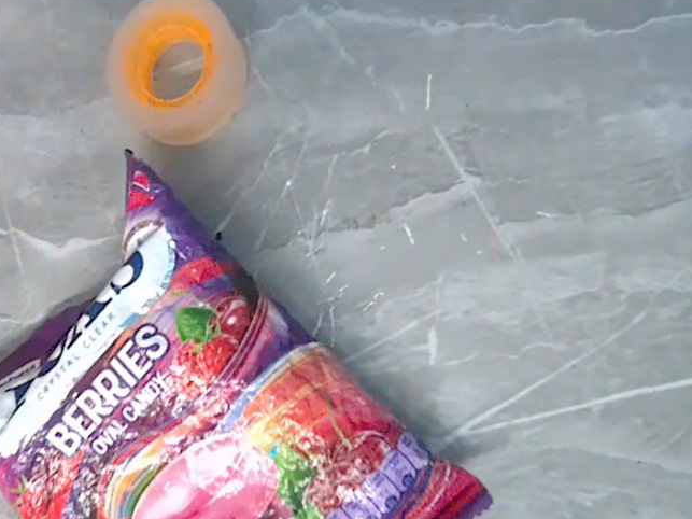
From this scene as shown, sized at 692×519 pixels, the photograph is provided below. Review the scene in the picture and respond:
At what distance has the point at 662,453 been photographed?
249 millimetres

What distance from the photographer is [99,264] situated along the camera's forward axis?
276 millimetres

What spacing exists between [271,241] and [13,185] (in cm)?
11.4

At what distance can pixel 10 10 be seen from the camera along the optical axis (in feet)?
0.965

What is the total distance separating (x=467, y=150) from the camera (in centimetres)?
26.6

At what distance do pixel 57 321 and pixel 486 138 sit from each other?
0.559 ft

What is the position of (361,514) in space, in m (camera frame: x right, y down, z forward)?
(0.003, 0.074, 0.232)

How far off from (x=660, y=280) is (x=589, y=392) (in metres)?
0.039

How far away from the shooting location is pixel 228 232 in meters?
0.273

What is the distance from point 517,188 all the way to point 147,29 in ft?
0.472

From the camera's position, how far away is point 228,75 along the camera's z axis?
0.873 feet

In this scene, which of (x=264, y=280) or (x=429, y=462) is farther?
(x=264, y=280)

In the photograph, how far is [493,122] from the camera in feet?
0.873

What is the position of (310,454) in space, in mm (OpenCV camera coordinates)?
(-13, 58, 231)

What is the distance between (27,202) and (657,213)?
0.230m

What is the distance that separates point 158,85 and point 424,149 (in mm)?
104

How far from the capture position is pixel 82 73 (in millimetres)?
287

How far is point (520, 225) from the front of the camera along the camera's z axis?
0.857 feet

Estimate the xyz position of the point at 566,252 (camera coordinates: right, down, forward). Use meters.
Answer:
(0.068, -0.002, 0.259)
